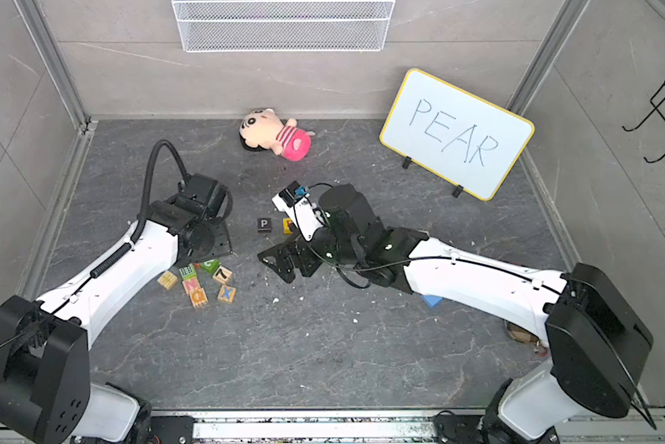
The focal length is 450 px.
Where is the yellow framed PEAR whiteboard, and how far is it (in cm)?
(477, 146), 101.9 cm
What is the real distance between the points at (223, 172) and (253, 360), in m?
0.454
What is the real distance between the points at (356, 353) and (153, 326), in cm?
39.3
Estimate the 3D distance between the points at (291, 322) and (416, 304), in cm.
25.5
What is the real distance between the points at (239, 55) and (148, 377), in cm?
72.8
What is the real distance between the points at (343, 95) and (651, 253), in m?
0.725
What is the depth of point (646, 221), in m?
0.842
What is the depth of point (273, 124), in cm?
112.7
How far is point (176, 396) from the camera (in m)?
0.799
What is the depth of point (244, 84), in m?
1.187
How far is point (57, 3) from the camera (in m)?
1.004
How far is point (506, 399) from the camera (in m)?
0.637
